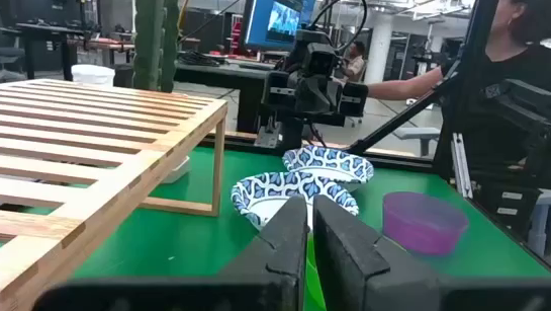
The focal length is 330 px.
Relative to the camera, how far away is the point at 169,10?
1.733 feet

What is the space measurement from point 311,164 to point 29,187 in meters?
0.584

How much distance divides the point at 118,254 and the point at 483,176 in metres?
0.802

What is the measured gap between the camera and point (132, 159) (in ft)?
0.682

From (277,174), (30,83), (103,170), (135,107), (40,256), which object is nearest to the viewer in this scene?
(40,256)

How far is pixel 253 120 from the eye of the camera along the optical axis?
1193 millimetres

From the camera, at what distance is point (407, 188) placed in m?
0.681

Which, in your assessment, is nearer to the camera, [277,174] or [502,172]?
[277,174]

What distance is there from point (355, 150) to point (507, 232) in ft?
1.144

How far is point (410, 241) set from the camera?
453 millimetres

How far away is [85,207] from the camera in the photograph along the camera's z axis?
14.9 centimetres

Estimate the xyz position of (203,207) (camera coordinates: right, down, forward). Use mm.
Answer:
(-106, 77, 490)

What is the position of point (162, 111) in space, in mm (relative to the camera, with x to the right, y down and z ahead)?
(-116, -45, 337)

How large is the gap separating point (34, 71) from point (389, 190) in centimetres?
550.9

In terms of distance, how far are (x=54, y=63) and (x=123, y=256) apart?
5455 millimetres

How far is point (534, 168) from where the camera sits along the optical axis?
2.573ft

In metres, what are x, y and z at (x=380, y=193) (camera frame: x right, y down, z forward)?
(0.207, 0.076, 0.642)

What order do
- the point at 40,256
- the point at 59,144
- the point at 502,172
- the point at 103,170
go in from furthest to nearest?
1. the point at 502,172
2. the point at 59,144
3. the point at 103,170
4. the point at 40,256

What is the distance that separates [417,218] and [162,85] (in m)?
0.474

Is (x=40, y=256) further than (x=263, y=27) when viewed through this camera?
No

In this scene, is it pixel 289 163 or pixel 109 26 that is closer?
pixel 289 163

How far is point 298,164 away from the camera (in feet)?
2.287

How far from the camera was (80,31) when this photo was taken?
435.8 cm
